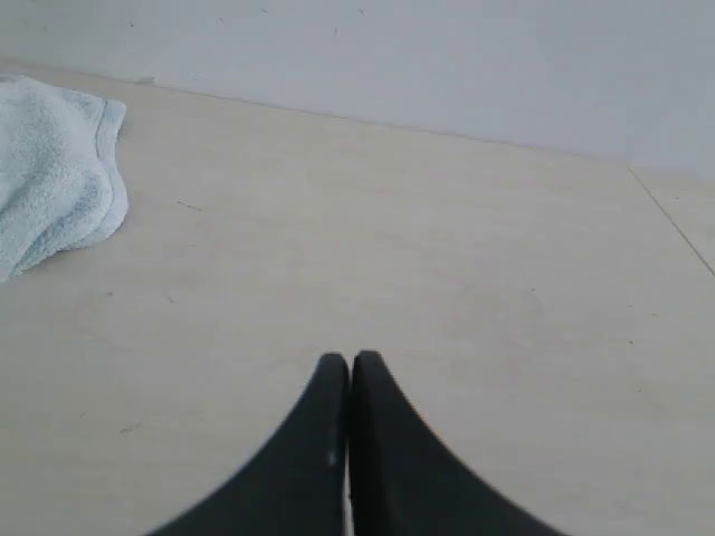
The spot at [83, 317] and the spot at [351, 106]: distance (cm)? 42 centimeters
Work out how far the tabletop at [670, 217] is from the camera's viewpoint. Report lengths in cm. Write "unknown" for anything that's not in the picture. 60 centimeters
